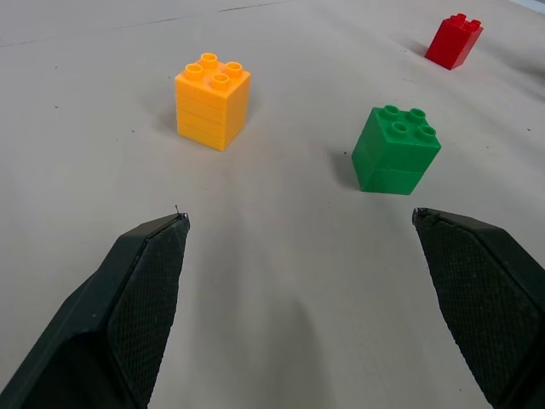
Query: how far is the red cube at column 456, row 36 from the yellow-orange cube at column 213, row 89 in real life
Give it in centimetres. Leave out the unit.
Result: 26.6
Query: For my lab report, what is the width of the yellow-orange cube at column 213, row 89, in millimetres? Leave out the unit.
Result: 39
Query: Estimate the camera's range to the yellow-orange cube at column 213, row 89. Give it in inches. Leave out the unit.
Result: 6.8
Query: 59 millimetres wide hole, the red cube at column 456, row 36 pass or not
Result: yep
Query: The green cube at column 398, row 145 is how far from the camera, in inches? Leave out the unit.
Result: 6.6
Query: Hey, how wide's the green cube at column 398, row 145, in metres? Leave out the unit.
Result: 0.041
